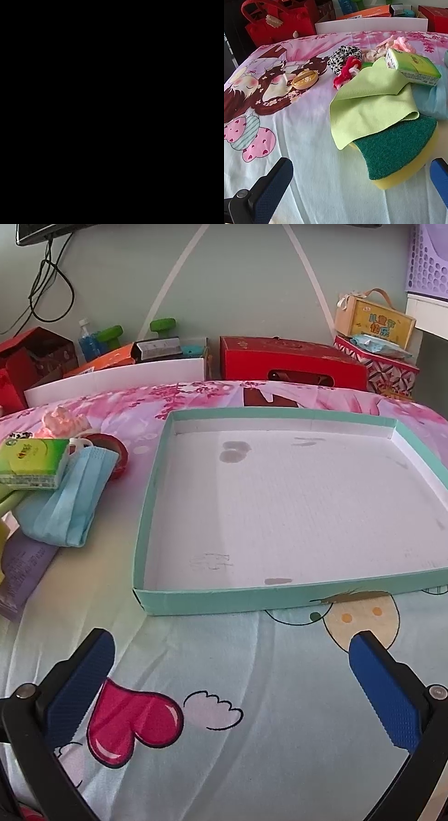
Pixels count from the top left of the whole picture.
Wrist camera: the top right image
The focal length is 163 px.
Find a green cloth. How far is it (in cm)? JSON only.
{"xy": [372, 103], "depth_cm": 17.9}
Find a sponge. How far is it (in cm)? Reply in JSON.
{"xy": [395, 150], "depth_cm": 13.1}
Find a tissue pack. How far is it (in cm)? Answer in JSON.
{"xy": [414, 66], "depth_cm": 17.9}
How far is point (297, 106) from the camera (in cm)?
25.5
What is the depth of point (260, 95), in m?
0.293
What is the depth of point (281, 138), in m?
0.213
